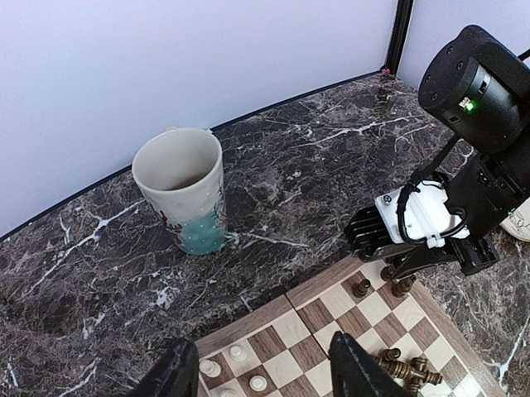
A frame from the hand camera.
Question: Horizontal alignment with the cup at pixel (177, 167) requires moving which way, left or right?
Answer: left

Question: Horizontal alignment with the board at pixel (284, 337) requires moving which way, left or right?
Answer: right

Question: Looking at this photo, what's the depth of the board? Answer in cm.
Answer: 26.4

Question: What is the distance between the camera and the cup? Answer in cm.
Answer: 32.0

